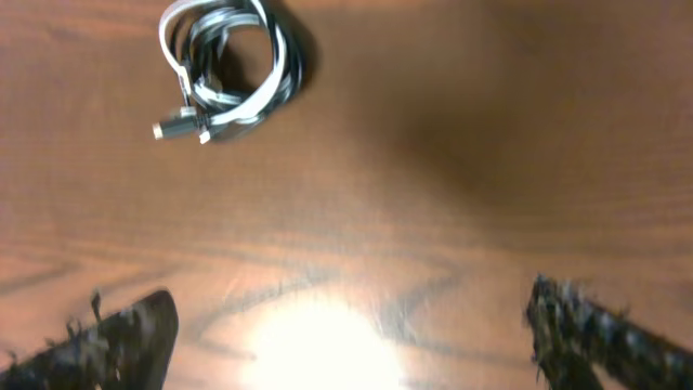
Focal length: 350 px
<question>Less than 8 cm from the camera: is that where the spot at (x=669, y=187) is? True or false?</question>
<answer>false</answer>
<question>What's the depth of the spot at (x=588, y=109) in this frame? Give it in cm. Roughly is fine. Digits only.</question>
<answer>22</answer>
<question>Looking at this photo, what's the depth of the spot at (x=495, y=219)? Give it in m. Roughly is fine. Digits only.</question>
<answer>0.22</answer>
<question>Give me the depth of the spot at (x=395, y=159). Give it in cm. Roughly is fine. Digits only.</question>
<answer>23</answer>
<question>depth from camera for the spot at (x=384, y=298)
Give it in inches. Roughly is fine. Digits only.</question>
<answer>9</answer>
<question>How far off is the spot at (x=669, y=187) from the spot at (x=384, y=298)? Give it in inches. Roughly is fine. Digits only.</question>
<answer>7</answer>
